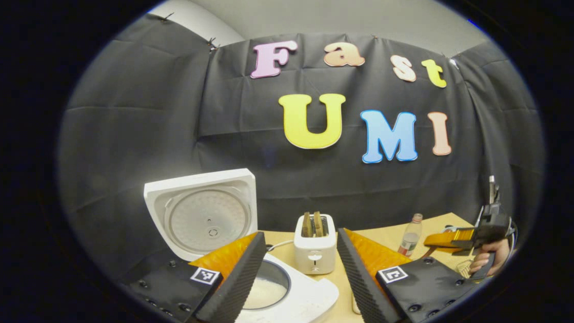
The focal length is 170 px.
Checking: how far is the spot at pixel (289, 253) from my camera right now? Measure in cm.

62.3

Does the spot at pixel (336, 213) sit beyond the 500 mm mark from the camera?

Yes

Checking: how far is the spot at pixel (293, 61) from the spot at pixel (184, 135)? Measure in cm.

81.4

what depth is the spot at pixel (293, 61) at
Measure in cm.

83.2

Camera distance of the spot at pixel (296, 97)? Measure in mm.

837

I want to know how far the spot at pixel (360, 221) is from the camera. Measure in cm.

84.6

